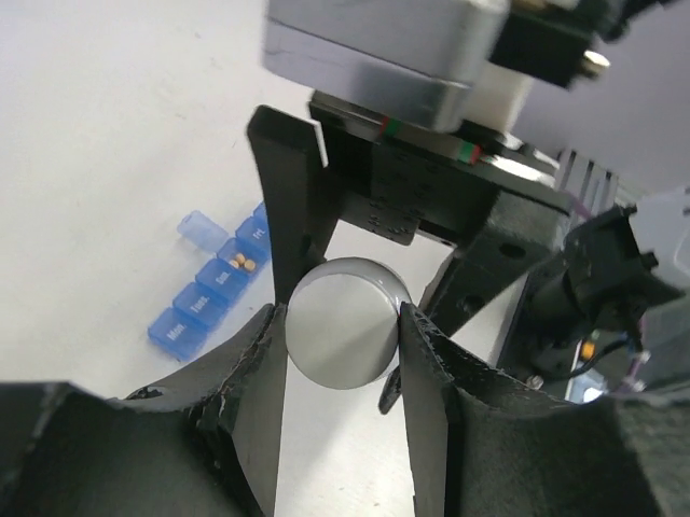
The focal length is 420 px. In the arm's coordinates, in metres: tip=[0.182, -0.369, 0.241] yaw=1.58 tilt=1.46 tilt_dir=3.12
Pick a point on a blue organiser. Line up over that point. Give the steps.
Blue organiser: at (180, 331)
Going straight down, the gripper lands at: (345, 313)
Offset right in the image ≈ -0.081 m
Offset up in the image ≈ 0.067 m, ignoring height (the point only appears below the landing spot because of the viewpoint)
Image right, in the arm's axes = (cos(yaw), sin(yaw)) = (cos(1.58), sin(1.58)) = (-0.009, 1.000)
Image up, in the arm's axes = (-sin(yaw), cos(yaw)) = (-1.000, -0.009)
Move = offset right × image right + offset up × image up = -0.081 × (-0.009, 1.000) + 0.067 × (-1.000, -0.009) = (-0.066, -0.082) m
Goal = tip + move = (0.182, -0.369) + (-0.066, -0.082) = (0.116, -0.451) m
Length of the move = √((-0.066)² + (-0.082)²) = 0.105 m
Already lined up (within 0.02 m)? 0.105 ≥ 0.02, so no
